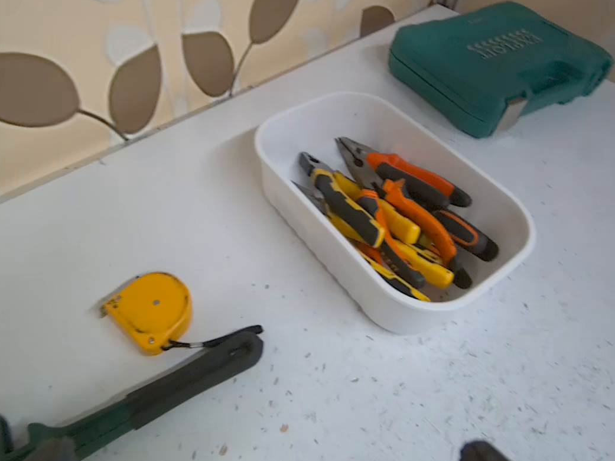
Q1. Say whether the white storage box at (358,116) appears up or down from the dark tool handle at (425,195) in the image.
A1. Up

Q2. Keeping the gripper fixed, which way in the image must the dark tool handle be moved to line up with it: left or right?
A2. Left

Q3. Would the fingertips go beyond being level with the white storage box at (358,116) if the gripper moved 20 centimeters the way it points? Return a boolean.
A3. False

